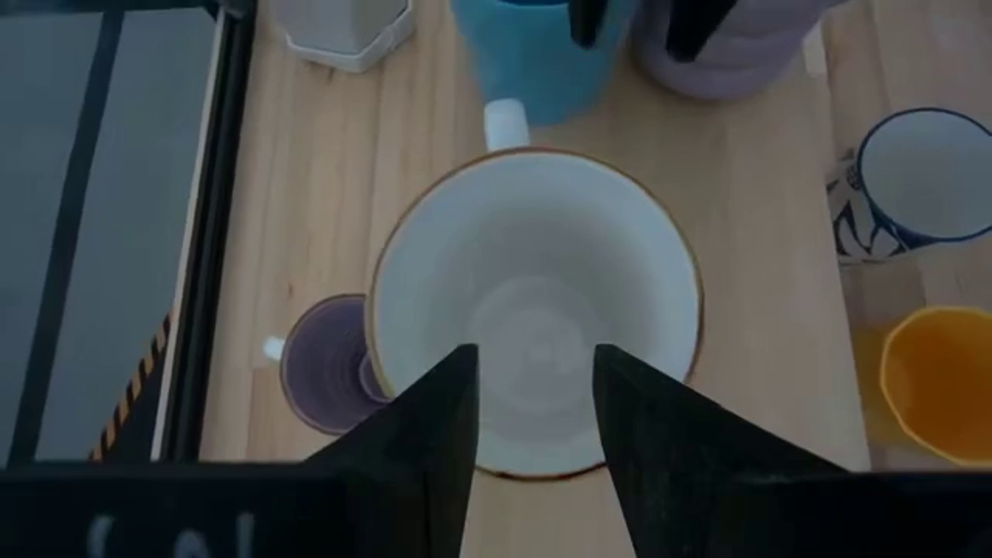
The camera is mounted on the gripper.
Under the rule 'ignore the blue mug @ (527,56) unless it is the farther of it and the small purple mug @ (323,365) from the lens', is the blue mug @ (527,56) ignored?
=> yes
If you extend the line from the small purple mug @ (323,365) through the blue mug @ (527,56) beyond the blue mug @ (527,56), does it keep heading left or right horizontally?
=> right
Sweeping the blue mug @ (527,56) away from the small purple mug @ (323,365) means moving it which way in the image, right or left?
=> right
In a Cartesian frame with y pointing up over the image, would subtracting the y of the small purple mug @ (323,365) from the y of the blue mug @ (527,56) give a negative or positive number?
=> positive
